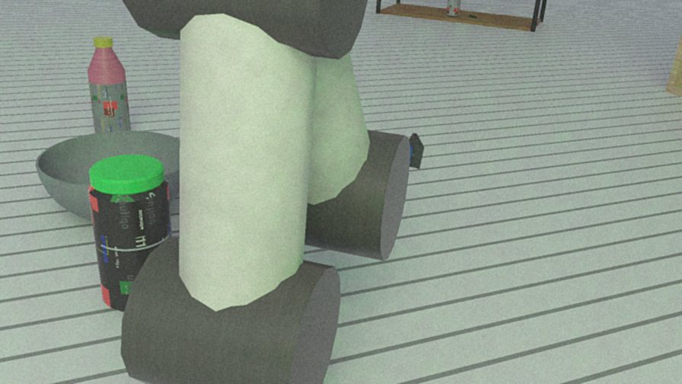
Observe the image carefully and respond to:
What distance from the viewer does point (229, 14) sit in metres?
0.331

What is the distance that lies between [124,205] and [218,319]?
23.8cm

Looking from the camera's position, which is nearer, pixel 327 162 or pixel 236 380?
pixel 236 380

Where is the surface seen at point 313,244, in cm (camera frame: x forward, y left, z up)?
(52.8, 2.3, -4.5)

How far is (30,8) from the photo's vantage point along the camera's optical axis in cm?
219.0

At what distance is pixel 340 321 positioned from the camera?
2.100 feet

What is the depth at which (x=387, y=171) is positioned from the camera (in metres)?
0.480

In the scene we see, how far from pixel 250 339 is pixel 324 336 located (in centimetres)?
7.7

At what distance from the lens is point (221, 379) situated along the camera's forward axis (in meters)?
0.388

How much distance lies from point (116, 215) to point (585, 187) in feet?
2.410

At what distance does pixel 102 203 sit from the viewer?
579 mm

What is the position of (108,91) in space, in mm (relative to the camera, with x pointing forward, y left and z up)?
(1020, 384, 167)

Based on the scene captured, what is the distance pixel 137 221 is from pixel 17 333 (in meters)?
0.161

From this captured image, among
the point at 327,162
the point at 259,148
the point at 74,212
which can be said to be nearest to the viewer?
the point at 259,148

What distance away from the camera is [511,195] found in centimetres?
95.1

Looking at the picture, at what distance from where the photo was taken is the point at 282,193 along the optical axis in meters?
0.374

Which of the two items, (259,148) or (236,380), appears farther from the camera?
(236,380)

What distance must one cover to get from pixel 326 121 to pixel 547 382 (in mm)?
337

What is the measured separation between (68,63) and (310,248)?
106.3 centimetres

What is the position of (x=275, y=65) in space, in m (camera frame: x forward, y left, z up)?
(0.346, 0.037, 0.071)

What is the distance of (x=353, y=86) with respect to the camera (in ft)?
1.438

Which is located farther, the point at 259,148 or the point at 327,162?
the point at 327,162

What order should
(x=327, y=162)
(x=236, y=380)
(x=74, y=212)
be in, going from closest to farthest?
(x=236, y=380)
(x=327, y=162)
(x=74, y=212)
